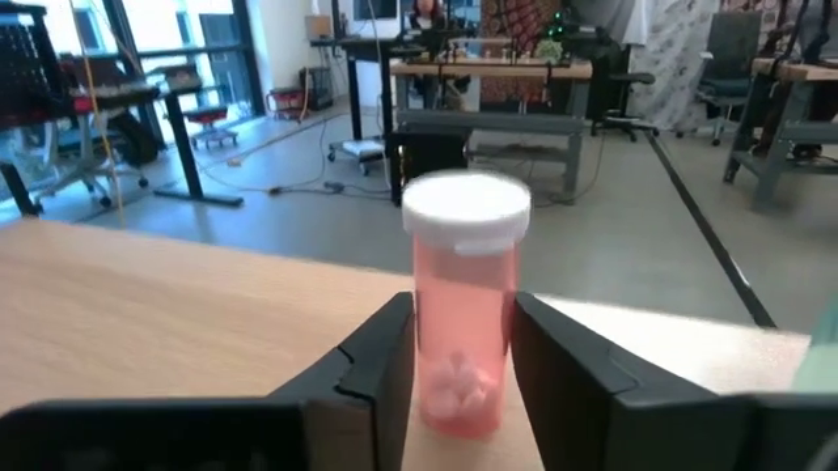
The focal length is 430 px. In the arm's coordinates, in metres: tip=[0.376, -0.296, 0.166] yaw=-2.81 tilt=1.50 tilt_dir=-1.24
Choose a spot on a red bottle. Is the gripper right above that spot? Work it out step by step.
Red bottle: pixel (465, 314)
Going straight down, the gripper lands at: (468, 307)
Offset right in the image ~ -0.002 m
Offset up in the image ~ -0.016 m
Image right, in the arm's axes = (cos(yaw), sin(yaw)) = (cos(-2.81), sin(-2.81)) = (-0.946, -0.326)
Image up, in the arm's axes = (-sin(yaw), cos(yaw)) = (0.326, -0.946)
Move = offset right * image right + offset up * image up = -0.002 * (-0.946, -0.326) + (-0.016) * (0.326, -0.946) = (-0.003, 0.016) m
Goal = tip + move = (0.376, -0.296) + (-0.003, 0.016) = (0.373, -0.280) m
Distance to move = sqrt((-0.003)**2 + 0.016**2) = 0.016 m
Lined up (within 0.02 m)? 0.016 < 0.02, so yes
